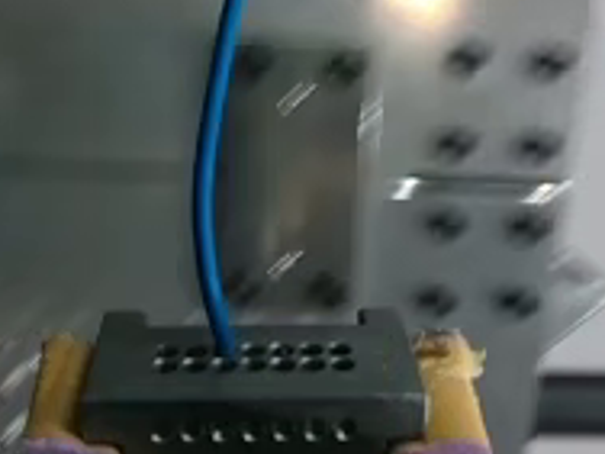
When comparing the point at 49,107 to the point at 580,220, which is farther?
the point at 580,220

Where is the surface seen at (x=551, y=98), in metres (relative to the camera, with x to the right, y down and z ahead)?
(0.089, -0.046, 0.354)

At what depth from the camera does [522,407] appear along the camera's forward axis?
395 millimetres

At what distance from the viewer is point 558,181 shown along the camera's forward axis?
36.6 cm

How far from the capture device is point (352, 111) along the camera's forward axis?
13.34 inches

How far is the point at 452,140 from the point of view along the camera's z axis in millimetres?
351

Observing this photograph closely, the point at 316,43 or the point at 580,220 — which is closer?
the point at 316,43

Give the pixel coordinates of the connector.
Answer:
[252,413]

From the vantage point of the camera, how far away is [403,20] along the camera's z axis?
1.094ft

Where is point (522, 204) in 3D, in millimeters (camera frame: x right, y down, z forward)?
(81, -8, 365)

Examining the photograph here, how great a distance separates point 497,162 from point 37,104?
0.165m

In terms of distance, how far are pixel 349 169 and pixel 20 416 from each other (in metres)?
0.150

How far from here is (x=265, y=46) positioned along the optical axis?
326 mm

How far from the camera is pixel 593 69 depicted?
39.1cm

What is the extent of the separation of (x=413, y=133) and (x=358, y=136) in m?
0.020

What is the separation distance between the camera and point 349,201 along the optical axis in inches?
13.68

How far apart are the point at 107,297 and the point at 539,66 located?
174 millimetres

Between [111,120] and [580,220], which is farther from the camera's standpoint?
[580,220]
